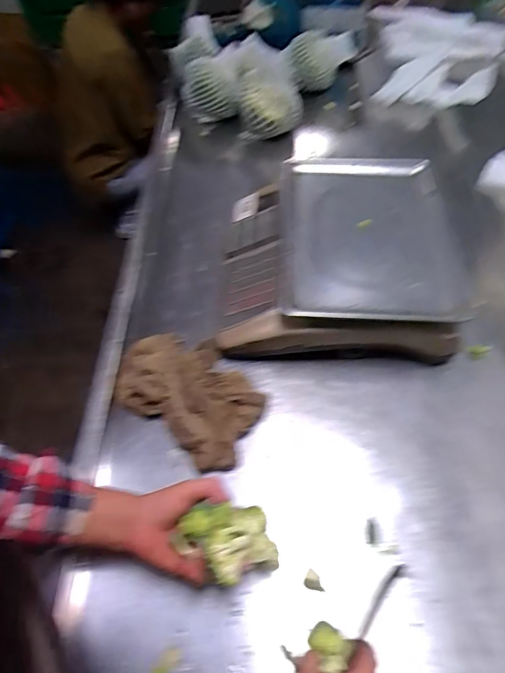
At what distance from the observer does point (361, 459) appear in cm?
57.9

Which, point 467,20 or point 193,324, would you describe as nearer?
point 193,324

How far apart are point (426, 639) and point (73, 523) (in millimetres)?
380

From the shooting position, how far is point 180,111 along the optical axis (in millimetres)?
1082

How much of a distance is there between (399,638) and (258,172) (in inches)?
35.54

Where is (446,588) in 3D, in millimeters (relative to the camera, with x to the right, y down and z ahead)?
(213, 277, 492)

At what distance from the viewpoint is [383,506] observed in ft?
1.78

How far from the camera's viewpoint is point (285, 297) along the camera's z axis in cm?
62.4

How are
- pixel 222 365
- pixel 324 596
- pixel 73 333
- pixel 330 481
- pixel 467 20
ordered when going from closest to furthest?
1. pixel 324 596
2. pixel 330 481
3. pixel 222 365
4. pixel 467 20
5. pixel 73 333

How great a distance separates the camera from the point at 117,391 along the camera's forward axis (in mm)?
629

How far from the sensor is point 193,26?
1078mm

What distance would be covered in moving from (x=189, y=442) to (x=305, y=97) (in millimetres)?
895

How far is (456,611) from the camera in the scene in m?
0.48

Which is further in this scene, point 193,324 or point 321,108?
point 321,108

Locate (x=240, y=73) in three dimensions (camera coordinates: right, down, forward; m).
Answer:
(-0.027, -0.570, 0.969)

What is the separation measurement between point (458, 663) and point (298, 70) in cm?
109.9

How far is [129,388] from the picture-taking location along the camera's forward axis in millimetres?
611

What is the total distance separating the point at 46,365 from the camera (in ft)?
5.17

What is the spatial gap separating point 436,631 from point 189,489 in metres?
0.30

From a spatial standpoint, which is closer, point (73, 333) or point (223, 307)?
point (223, 307)

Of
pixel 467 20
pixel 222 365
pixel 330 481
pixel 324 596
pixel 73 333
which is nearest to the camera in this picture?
pixel 324 596

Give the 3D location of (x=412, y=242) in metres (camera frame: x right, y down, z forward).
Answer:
(0.231, -0.136, 0.645)

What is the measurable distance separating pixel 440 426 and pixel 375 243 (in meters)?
0.27
